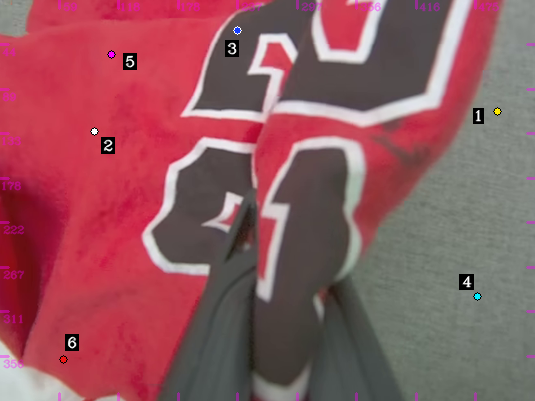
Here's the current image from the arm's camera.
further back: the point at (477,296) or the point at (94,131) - The point at (477,296)
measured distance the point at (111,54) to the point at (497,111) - 6.5 in
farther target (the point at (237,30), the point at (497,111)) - The point at (497,111)
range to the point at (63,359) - 5.1 in
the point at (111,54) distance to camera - 5.3 in
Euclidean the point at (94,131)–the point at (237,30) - 2.3 in
